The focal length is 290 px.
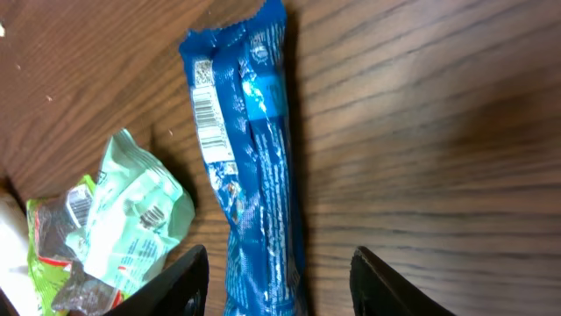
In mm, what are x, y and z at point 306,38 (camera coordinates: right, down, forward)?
(13, -56, 134)

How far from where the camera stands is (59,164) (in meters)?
0.283

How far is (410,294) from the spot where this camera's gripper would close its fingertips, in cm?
4.4

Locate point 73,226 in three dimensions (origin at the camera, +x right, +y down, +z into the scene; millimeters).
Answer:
(-171, 58, 235)

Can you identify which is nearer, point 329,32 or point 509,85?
point 509,85

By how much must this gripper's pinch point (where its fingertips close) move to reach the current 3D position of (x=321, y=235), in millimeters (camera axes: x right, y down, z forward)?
(24, 9, 62)

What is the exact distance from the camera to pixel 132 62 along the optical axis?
19.5 cm

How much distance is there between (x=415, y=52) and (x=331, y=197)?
0.254ft

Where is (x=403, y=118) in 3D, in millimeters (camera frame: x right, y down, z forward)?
(55, -17, 123)

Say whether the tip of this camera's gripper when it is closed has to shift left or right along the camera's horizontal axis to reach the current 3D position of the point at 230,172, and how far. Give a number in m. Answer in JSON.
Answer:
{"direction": "left", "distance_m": 0.022}

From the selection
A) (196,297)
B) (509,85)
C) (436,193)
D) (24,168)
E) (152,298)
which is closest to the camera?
(152,298)

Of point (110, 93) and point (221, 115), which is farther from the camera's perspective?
point (110, 93)

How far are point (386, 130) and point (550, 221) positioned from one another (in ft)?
0.226

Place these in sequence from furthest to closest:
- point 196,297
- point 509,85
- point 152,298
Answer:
point 509,85
point 196,297
point 152,298

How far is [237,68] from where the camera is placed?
118 mm

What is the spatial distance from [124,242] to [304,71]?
152mm

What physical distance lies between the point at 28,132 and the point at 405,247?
37.0cm

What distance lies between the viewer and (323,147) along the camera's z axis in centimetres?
14.4

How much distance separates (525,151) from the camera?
0.347 feet

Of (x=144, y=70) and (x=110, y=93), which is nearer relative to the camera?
(x=144, y=70)

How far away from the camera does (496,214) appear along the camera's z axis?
115 mm

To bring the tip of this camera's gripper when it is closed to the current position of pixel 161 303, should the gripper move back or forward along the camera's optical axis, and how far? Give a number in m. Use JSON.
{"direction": "back", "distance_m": 0.034}

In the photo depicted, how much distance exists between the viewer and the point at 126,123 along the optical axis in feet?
0.705

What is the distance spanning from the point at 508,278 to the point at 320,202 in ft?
0.282

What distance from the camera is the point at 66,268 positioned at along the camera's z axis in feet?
0.938

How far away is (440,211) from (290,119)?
3.22 inches

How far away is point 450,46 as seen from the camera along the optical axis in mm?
109
